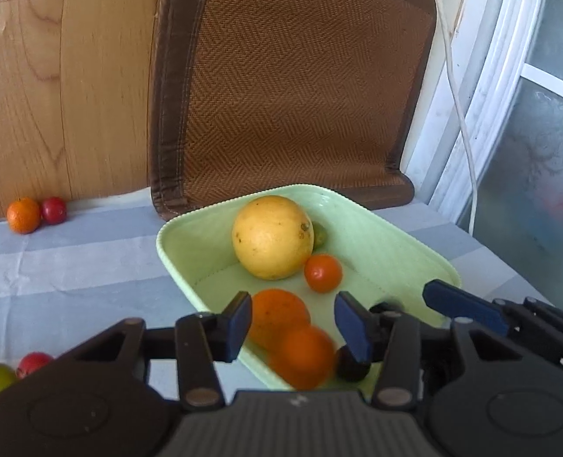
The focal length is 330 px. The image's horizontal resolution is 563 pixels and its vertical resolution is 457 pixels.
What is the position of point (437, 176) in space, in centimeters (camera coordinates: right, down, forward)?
(28.1, -9.3, 53.7)

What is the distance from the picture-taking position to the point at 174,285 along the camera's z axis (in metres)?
0.24

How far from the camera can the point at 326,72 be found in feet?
1.13

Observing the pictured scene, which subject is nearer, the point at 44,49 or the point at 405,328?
the point at 405,328

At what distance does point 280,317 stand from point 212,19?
0.26 meters

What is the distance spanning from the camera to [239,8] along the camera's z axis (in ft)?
0.82

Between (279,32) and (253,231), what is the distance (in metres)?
0.21

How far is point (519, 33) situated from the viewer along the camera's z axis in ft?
1.05

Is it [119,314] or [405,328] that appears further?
[119,314]

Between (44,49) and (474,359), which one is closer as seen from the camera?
(474,359)

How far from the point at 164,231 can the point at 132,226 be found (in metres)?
0.11

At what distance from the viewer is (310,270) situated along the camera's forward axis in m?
0.24

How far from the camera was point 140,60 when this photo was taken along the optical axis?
25.5 cm

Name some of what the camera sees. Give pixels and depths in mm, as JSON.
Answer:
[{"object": "pale green tray", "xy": [382, 229], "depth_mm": 270}, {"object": "shiny orange tomato", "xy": [324, 273], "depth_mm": 240}, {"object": "blurred orange fruit", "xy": [305, 356], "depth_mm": 163}, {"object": "big dimpled yellow citrus", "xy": [273, 236], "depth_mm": 224}]

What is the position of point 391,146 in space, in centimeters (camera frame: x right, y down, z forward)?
(17.3, -13.0, 48.3)

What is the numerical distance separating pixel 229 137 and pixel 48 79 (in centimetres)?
20.4

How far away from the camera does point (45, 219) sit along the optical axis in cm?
26.7

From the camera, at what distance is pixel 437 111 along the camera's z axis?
481 millimetres
